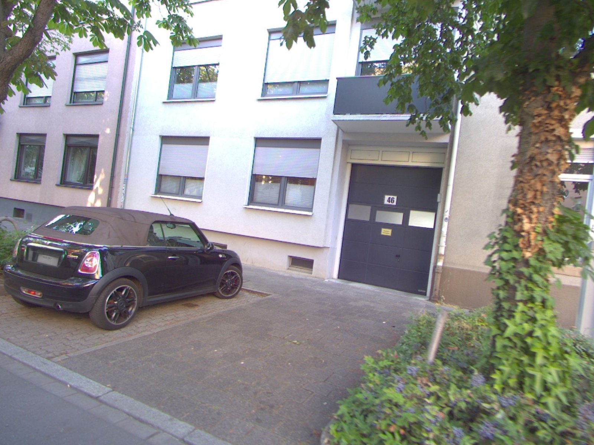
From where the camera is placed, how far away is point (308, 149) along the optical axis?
981 centimetres

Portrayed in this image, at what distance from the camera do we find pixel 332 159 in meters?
9.33

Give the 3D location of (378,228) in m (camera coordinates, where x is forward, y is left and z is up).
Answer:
(9.42, -2.14, -0.16)

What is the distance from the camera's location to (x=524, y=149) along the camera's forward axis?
2.51m

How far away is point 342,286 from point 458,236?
2.85 metres

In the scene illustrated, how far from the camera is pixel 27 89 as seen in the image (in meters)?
7.47

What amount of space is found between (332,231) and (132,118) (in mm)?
8052

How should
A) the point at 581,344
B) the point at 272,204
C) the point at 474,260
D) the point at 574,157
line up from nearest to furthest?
the point at 574,157 < the point at 581,344 < the point at 474,260 < the point at 272,204

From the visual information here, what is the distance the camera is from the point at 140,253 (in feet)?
15.9

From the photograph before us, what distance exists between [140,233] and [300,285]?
13.7 feet

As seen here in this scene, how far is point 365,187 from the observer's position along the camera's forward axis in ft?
31.6

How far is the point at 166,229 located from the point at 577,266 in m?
4.90

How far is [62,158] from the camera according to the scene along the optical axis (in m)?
14.6

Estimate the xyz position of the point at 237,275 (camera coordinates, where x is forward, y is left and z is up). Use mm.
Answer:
(6884, 1109, -954)

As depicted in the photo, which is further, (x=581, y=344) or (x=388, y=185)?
(x=388, y=185)

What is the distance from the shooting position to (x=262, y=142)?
10483 millimetres

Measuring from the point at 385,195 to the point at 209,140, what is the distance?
5.52m

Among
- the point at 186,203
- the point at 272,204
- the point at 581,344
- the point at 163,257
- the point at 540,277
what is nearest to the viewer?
the point at 540,277

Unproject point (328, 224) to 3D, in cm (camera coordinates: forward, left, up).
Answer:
(942, -82, -5)

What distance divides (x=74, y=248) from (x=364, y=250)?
682 centimetres

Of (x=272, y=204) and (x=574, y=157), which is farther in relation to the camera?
(x=272, y=204)

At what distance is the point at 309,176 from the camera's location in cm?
974
